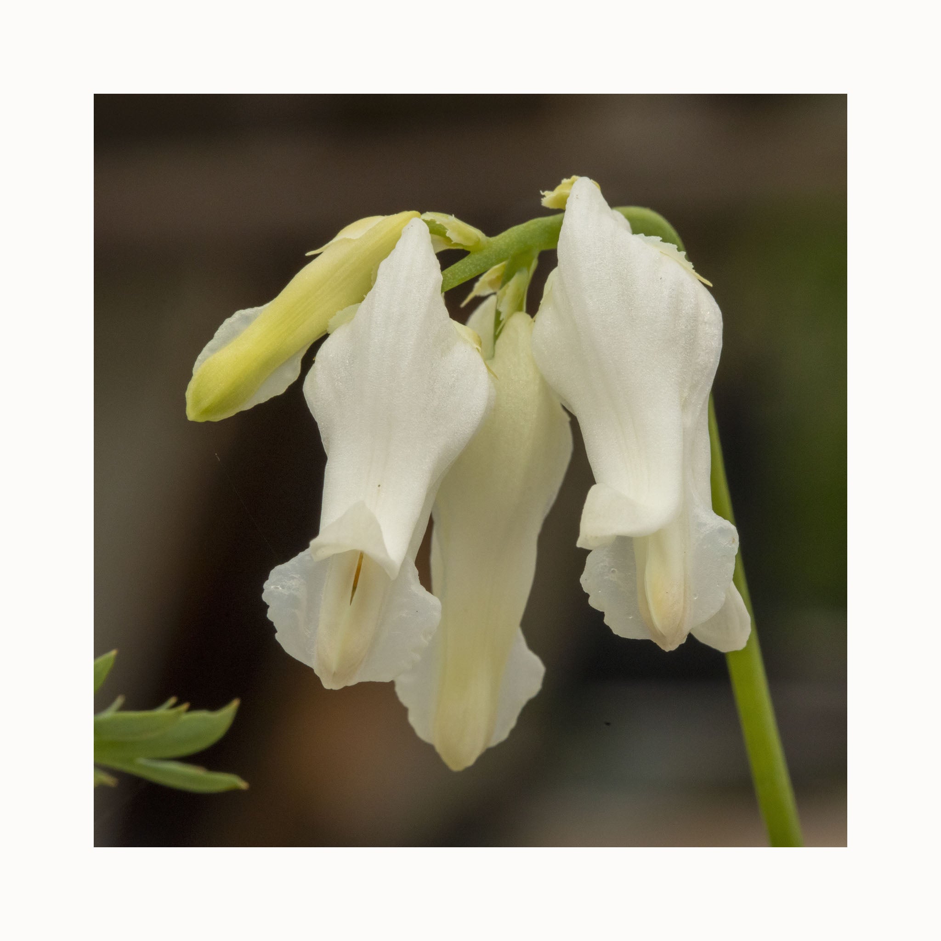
What's the as-the-crow-flies distance from the white flower near [642, 425] to the arching green stem near [754, 690]? Roughly is fine.
=> 2 centimetres
Roughly how far is the surface at [824, 574] from the pale green bud sheath near [291, 319] in the actual scene? Roughly is fine.
=> 5 centimetres
Looking at this photo, what's the depth of the arching green stem near [754, 690]? Roughly is fine.
=> 8 centimetres
how far away is the pale green bud sheath near [291, 319] from the camera in this shot
Roughly is fine.
=> 6 centimetres
